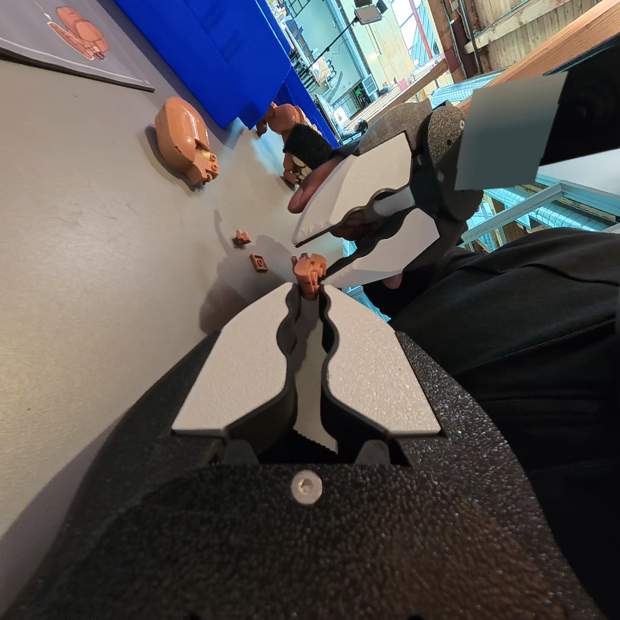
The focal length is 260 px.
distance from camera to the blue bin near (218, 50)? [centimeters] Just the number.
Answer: 25.2
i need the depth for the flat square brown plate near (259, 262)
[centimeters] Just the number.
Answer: 24.3
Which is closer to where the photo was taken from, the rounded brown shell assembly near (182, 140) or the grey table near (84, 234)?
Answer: grey table
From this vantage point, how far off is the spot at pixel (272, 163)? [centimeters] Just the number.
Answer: 41.6
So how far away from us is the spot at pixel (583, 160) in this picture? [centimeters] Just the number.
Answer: 254.8
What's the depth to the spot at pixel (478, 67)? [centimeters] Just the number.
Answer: 410.3
